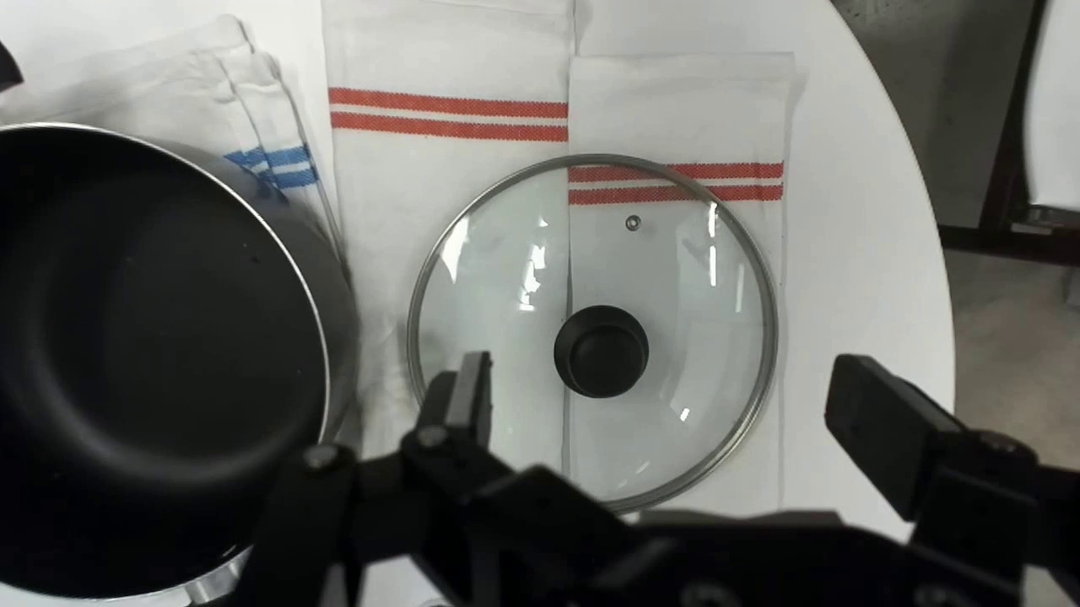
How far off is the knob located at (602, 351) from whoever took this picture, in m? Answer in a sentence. The estimated depth of the knob located at (602, 351) from the camera is 0.378 m.
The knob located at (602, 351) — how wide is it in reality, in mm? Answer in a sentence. A gripper closing on the knob located at (602, 351) needs an opening of about 59 mm.
